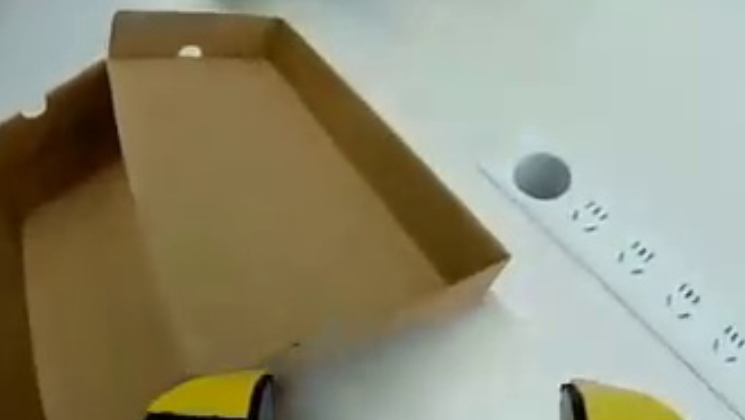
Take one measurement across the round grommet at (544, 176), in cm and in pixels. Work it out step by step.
Physical size ≈ 4.1 cm
Endpoints: (513, 176), (570, 176)
Apparent size = 570 − 513 = 57 px
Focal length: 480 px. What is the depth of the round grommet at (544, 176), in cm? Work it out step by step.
Depth = focal length × physical size ÷ apparent size = 480 × 4.1 ÷ 57 = 34.5 cm
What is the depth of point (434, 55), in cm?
42.9
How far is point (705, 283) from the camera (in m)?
0.259
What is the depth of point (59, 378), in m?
0.227
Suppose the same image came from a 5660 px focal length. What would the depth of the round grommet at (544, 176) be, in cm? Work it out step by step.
Depth = focal length × physical size ÷ apparent size = 5660 × 4.1 ÷ 57 = 407.1 cm
